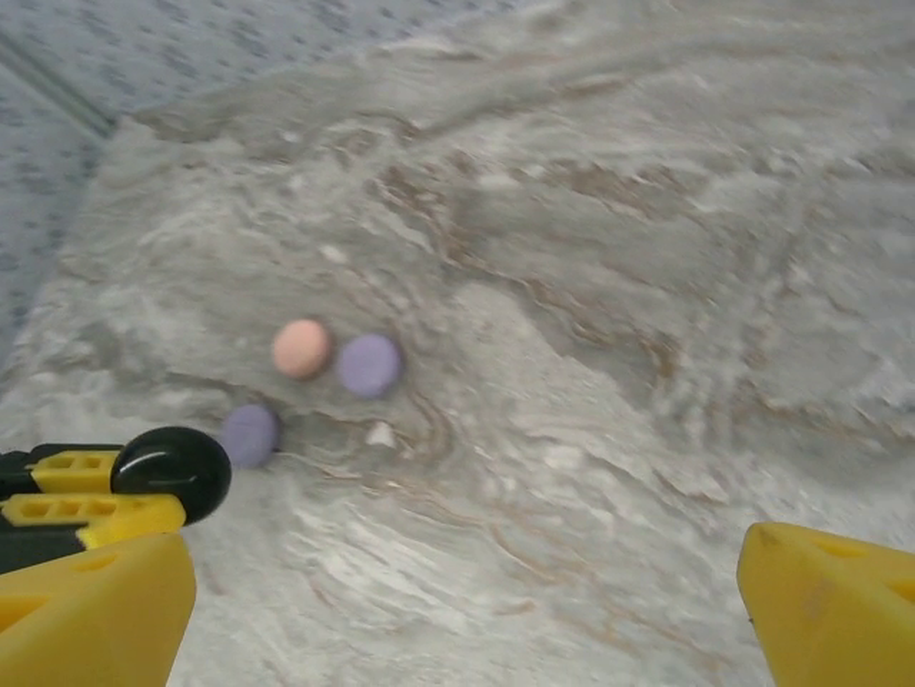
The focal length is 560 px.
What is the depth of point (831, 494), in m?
0.282
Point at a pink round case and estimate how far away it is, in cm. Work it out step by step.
Pixel: (300, 348)
Edge pixels: (303, 319), (303, 379)
Size in pixels = 379 - 319 = 60 px
Real size ≈ 4.8 cm
Distance = focal length × real size / size in pixels = 560 × 4.8 / 60 = 44.8 cm
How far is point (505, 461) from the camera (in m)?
0.358
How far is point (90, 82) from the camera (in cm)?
74.5
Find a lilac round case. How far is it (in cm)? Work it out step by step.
Pixel: (369, 364)
Edge pixels: (350, 389), (389, 338)
Size in pixels = √((389 - 350)² + (389 - 338)²) = 64 px
Real size ≈ 4.7 cm
Distance = focal length × real size / size in pixels = 560 × 4.7 / 64 = 41.1 cm
